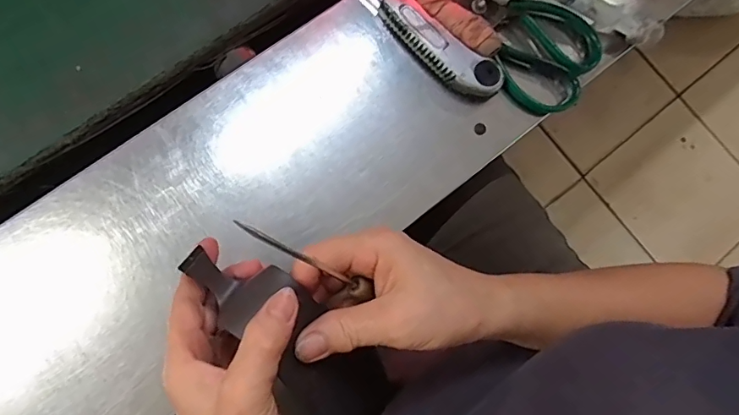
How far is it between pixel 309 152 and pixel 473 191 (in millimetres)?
152

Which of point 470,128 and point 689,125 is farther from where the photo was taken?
point 689,125

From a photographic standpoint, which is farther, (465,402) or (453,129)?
(453,129)

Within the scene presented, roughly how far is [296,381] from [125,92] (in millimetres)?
293

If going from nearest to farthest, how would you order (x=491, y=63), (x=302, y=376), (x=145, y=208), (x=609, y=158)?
1. (x=302, y=376)
2. (x=145, y=208)
3. (x=491, y=63)
4. (x=609, y=158)

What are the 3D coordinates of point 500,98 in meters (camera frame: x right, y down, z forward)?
(0.118, -0.100, 0.439)

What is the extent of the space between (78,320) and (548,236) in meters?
0.430

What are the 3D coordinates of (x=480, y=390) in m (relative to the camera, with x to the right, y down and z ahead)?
(0.066, 0.110, 0.300)

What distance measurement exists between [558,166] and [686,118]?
1.398ft

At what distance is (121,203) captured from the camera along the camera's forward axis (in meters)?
0.363

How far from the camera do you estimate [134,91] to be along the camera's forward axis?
0.392m

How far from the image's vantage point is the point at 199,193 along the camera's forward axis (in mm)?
373

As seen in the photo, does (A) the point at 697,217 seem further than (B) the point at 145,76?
Yes

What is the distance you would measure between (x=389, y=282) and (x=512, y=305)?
7.5 cm

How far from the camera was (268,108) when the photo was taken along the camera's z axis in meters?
0.392

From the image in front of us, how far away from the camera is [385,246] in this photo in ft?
0.900

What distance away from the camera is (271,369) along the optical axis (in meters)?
0.239

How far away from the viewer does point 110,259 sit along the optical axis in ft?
1.166

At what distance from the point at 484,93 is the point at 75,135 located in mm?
354

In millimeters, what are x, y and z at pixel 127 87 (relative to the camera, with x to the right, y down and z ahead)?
(-214, -106, 395)

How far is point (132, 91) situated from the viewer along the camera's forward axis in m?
0.394

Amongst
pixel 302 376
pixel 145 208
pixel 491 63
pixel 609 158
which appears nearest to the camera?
pixel 302 376

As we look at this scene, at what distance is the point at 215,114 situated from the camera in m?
0.385
